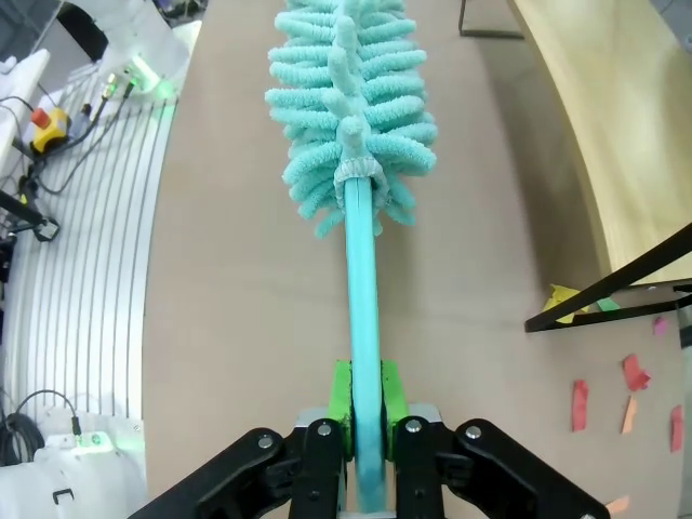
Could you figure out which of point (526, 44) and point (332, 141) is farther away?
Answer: point (526, 44)
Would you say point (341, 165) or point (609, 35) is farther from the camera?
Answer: point (609, 35)
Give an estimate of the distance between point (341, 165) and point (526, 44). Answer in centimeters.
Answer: roughly 49.1 centimetres
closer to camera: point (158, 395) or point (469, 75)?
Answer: point (158, 395)
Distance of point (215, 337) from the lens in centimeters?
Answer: roughly 38.0 centimetres
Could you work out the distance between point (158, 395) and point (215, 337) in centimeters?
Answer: roughly 9.3 centimetres
